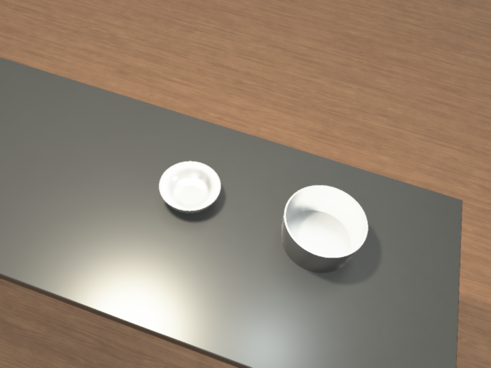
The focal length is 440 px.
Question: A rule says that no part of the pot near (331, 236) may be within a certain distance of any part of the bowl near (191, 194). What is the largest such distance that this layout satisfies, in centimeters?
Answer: 15.3 centimeters

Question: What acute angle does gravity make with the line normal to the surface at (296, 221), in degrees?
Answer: 0 degrees

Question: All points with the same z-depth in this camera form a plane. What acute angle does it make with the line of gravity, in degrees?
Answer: 53 degrees

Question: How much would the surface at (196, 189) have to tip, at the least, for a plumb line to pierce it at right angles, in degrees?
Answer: 1 degree

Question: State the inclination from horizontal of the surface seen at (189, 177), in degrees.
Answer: 37 degrees

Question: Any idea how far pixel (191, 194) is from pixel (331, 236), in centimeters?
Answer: 33.4 centimeters

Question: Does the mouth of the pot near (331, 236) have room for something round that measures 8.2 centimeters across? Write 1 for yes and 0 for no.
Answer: 1

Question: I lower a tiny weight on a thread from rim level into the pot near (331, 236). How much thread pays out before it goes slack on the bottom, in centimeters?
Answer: 8.5 centimeters

